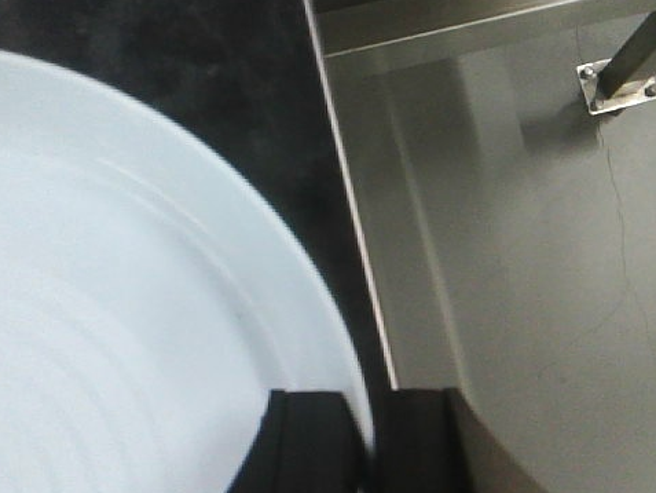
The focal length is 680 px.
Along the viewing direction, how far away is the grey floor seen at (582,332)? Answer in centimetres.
93.9 cm
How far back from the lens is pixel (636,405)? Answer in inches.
36.1 in
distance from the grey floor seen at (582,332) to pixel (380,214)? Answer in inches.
13.0 in
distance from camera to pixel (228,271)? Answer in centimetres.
14.7 cm
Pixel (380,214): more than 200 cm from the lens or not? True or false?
false
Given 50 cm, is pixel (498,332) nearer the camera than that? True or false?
false
